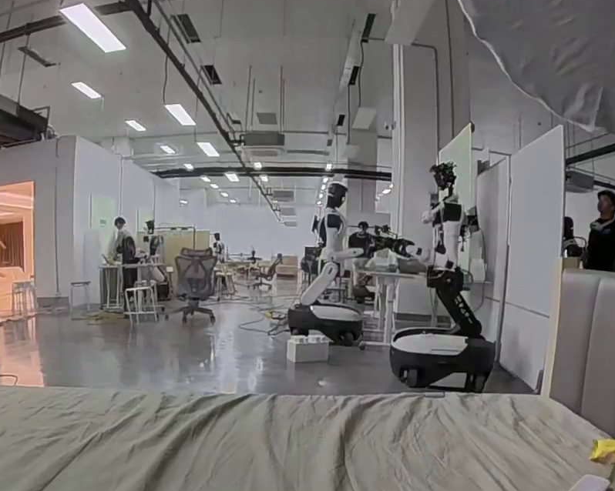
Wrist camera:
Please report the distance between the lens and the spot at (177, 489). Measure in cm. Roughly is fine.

Somewhere near 53 cm.

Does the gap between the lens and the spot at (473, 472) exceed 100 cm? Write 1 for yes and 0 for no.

0

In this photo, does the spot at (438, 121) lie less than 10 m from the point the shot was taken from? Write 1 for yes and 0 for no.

1

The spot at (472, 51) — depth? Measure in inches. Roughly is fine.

I'd say 268 in.

